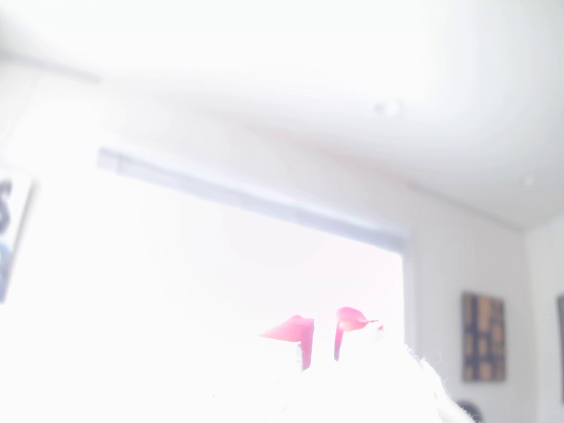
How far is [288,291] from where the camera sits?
3.895 ft

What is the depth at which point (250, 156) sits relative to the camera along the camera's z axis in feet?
4.371

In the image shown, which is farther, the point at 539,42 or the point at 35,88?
the point at 35,88

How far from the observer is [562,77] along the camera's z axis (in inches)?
41.42

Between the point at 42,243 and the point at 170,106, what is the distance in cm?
54.1

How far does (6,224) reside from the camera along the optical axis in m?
0.927

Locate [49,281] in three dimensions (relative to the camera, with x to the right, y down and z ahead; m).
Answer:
(-0.503, 0.149, 0.926)

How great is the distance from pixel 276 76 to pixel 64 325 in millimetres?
782

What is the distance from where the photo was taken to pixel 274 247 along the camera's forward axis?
1233mm

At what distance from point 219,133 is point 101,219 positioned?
430 mm

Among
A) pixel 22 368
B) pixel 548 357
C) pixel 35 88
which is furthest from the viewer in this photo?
pixel 548 357

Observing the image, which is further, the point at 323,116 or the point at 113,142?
the point at 323,116

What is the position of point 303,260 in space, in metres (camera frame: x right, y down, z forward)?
(0.055, 0.127, 1.256)

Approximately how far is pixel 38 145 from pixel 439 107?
1.051m

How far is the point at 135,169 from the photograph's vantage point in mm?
1153

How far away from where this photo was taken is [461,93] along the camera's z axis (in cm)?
116.9

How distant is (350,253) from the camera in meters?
1.335

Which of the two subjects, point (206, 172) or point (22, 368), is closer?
point (22, 368)

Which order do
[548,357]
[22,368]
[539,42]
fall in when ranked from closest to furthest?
1. [22,368]
2. [539,42]
3. [548,357]

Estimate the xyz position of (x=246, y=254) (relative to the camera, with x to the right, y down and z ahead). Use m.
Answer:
(-0.087, 0.105, 1.187)

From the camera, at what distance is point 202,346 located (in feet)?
3.349

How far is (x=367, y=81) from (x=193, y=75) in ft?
1.452

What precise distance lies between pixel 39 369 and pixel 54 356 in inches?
1.91
